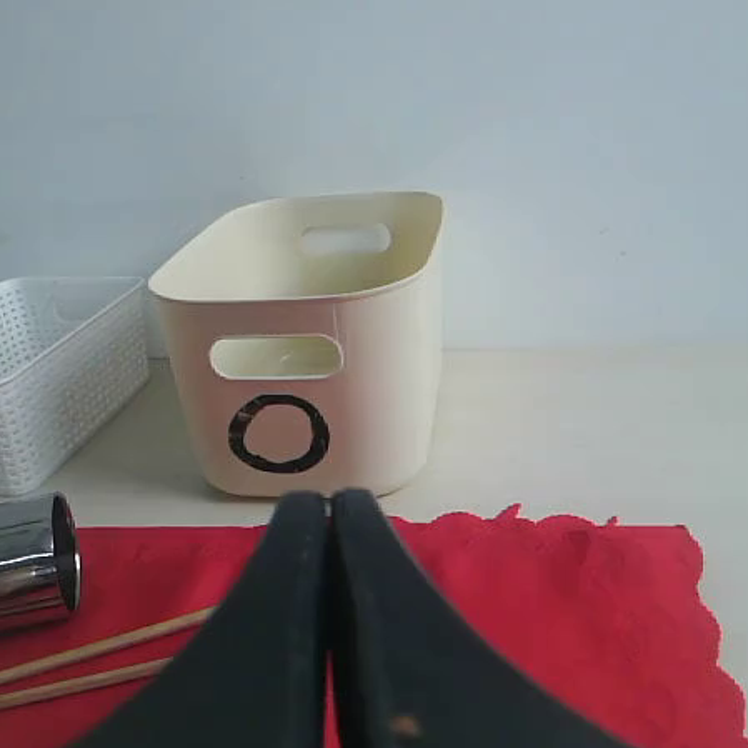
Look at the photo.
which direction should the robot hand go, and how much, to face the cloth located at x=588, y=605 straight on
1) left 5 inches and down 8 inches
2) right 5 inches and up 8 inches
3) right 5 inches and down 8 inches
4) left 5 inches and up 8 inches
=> 3) right 5 inches and down 8 inches
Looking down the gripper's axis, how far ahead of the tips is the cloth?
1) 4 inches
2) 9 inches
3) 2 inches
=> 2) 9 inches
